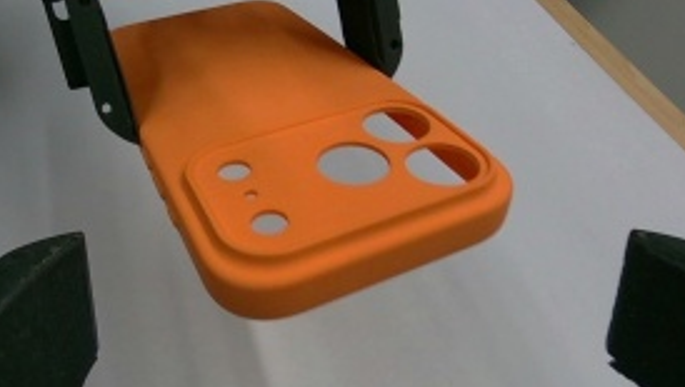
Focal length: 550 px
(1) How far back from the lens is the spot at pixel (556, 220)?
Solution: approx. 35.0 centimetres
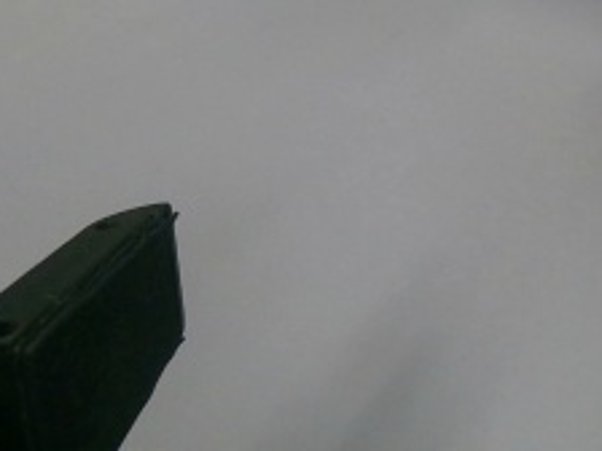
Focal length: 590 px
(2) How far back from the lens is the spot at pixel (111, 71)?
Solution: approx. 29.4 centimetres
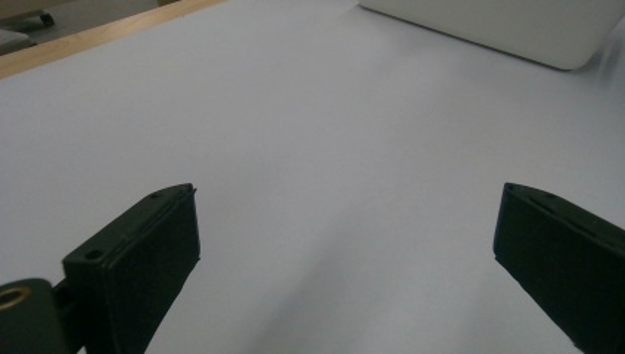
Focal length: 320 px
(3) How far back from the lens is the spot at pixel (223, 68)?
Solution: approx. 30.5 centimetres
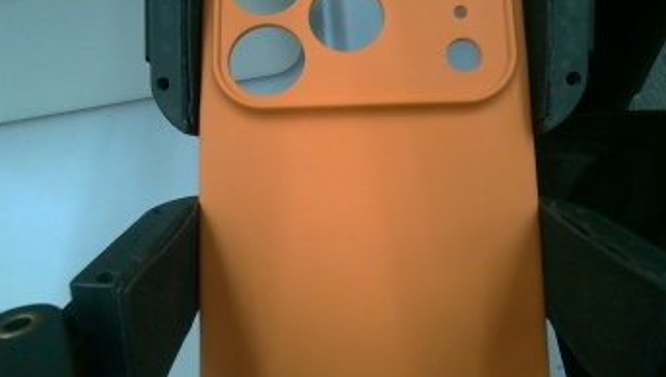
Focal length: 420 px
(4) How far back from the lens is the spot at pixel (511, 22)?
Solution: approx. 9.1 centimetres
